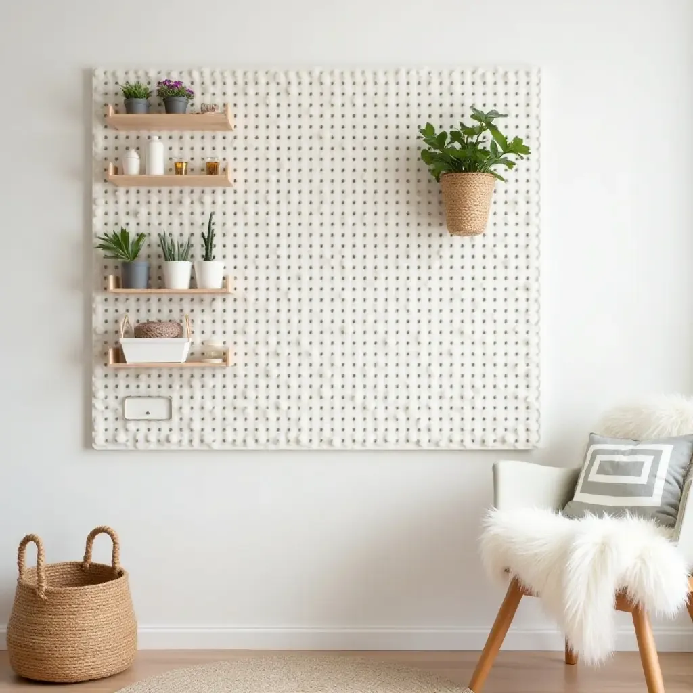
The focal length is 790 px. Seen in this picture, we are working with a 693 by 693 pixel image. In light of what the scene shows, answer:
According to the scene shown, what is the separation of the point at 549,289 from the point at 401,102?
78 cm

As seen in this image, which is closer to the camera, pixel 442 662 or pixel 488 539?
pixel 488 539

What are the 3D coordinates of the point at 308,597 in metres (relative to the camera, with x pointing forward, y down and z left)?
(2.59, 0.83, 0.13)

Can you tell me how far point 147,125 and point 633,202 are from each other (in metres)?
1.61

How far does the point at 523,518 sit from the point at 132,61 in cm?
189

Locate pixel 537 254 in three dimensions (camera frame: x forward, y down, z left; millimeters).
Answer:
(2572, -303, -626)

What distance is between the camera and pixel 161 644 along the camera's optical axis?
8.44 ft

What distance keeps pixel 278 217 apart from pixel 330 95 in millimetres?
434

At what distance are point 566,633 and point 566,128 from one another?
5.27ft

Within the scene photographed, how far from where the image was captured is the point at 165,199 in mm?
2594

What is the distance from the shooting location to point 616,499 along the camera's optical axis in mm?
2152

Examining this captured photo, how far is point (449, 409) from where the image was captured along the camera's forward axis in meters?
2.57

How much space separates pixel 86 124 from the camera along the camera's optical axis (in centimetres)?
260

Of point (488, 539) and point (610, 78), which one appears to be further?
point (610, 78)

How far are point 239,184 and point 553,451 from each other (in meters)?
1.36

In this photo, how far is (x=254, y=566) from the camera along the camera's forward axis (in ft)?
8.51

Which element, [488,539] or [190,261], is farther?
[190,261]

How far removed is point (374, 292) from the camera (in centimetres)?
259

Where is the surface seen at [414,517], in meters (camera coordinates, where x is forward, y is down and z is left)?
(2.59, 0.56, -0.22)

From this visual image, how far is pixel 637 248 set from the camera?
8.54 ft

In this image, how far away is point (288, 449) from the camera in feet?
8.48
